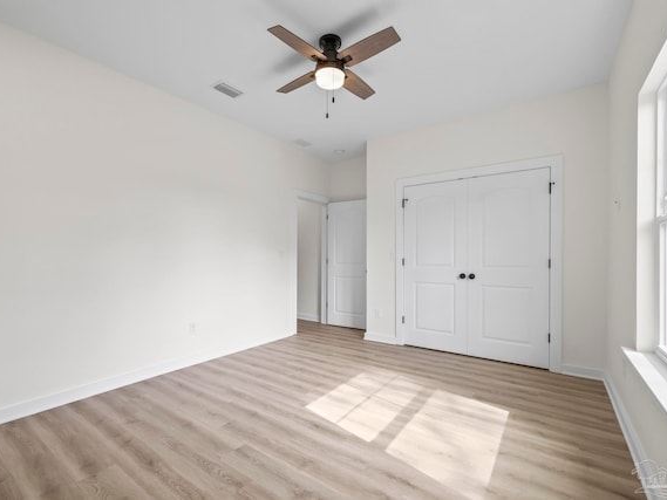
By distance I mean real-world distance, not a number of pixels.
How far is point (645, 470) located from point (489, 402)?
1022 millimetres

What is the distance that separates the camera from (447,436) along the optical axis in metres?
2.16

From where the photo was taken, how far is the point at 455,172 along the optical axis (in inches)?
157

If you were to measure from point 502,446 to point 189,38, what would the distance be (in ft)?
11.9

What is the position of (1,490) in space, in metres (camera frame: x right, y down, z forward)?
(-1.72, 1.24, 1.59)

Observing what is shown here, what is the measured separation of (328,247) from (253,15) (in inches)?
149

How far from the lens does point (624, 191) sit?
95.0 inches

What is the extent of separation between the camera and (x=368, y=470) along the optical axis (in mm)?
1790

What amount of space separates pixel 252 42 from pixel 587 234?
3566 millimetres

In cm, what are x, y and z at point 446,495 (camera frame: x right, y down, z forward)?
(55, 122, 161)

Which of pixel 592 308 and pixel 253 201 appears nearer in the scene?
pixel 592 308

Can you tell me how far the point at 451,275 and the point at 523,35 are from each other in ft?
8.14

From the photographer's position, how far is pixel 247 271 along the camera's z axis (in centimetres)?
419

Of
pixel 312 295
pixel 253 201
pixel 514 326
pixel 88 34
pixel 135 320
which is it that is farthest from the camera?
pixel 312 295

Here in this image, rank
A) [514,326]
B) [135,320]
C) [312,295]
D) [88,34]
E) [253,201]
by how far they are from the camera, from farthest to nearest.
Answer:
[312,295] → [253,201] → [514,326] → [135,320] → [88,34]

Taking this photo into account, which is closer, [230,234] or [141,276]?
[141,276]

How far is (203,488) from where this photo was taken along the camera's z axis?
1.63m

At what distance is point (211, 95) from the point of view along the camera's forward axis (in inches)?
132

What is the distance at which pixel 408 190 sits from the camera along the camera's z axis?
4341 millimetres

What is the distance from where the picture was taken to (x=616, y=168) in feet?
9.02

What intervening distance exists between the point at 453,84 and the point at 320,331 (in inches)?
148

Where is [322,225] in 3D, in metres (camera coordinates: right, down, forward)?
(-0.20, -0.43, 5.70)

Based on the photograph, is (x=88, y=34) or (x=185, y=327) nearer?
(x=88, y=34)
